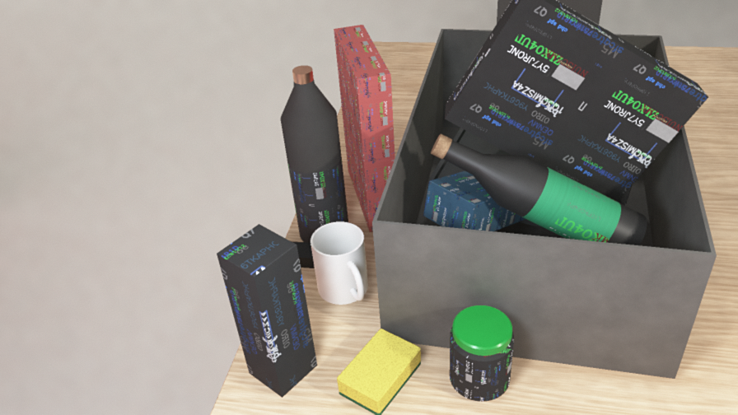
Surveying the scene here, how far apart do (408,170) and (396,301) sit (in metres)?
0.230

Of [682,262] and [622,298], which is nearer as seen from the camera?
[682,262]

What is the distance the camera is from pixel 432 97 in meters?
1.243

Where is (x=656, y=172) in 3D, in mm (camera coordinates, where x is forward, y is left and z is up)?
(1124, -479, 58)

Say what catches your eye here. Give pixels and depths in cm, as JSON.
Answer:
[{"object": "box", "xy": [572, 96], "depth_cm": 93.9}, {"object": "jar", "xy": [481, 352], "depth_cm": 82.8}, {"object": "mug", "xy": [342, 268], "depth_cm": 99.8}]

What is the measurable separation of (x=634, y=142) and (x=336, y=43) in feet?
1.667

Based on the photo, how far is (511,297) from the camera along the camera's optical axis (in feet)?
2.868

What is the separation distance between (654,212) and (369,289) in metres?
0.488

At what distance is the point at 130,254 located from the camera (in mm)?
2438

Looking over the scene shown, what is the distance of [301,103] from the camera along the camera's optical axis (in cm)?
100.5

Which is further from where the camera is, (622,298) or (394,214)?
(394,214)

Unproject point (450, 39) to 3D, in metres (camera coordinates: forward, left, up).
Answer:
(1.311, -0.158, 0.326)

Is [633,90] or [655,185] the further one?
[655,185]

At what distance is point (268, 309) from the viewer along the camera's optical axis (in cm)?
81.9

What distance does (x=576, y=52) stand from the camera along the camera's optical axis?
0.907 meters

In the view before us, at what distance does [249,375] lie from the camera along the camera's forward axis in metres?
0.948

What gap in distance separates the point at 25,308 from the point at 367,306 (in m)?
1.682

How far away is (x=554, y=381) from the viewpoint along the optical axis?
0.906 metres
